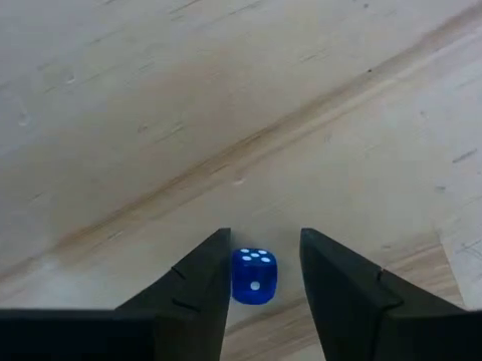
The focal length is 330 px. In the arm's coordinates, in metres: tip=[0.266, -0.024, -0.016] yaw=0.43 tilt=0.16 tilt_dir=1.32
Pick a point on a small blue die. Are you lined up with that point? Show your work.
Small blue die: at (254, 278)
Spot straight below the gripper: (268, 239)
Gap right in the picture ≈ -0.006 m
Gap up in the picture ≈ -0.009 m
Picture right, in the arm's axes = (cos(yaw), sin(yaw)) = (cos(0.43), sin(0.43)) = (0.909, 0.417)
Picture up, in the arm's axes = (-sin(yaw), cos(yaw)) = (-0.417, 0.909)
Move = gap right × picture right + gap up × picture up = -0.006 × (0.909, 0.417) + (-0.009) × (-0.417, 0.909) = (-0.002, -0.011) m
Goal = tip + move = (0.266, -0.024) + (-0.002, -0.011) = (0.264, -0.035) m
Distance to move = √((-0.002)² + (-0.011)²) = 0.011 m
Lined up (within 0.02 m)? 0.011 < 0.02, so yes
